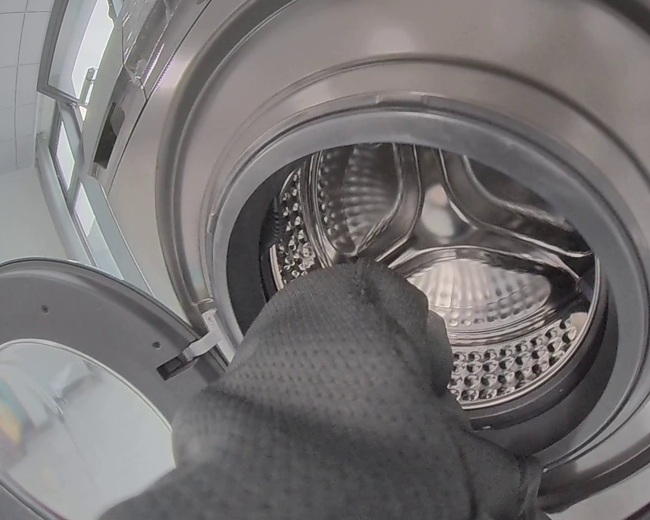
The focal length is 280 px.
### How far from the camera would you say the spot at pixel (486, 235) is? Use a full sentence.
Along the camera's viewing axis, the spot at pixel (486, 235) is 14.9 inches out.

### Say the depth of the spot at pixel (362, 135). Use a full sentence.
Relative to the camera, the spot at pixel (362, 135) sits at a depth of 4.7 inches.

### what depth is the spot at pixel (549, 327) at
Use a full sentence.
The spot at pixel (549, 327) appears at a camera distance of 13.7 inches.

### camera to the spot at pixel (227, 170) longer than camera to the spot at pixel (378, 86)? (Y/N)
Y.

### I need to know which is nearer the camera, the spot at pixel (260, 61) or the spot at pixel (521, 434). Use a full sentence.
The spot at pixel (260, 61) and the spot at pixel (521, 434) differ in depth, and the closer of them is the spot at pixel (260, 61).

### How far from the spot at pixel (227, 170) is the spot at pixel (260, 61)? Use a full sentence.
The spot at pixel (260, 61) and the spot at pixel (227, 170) are 3.0 inches apart.

### Can you estimate how far the spot at pixel (549, 327) is from the spot at pixel (378, 86)? Use a full sentence.
The distance of the spot at pixel (378, 86) from the spot at pixel (549, 327) is about 16.9 inches.

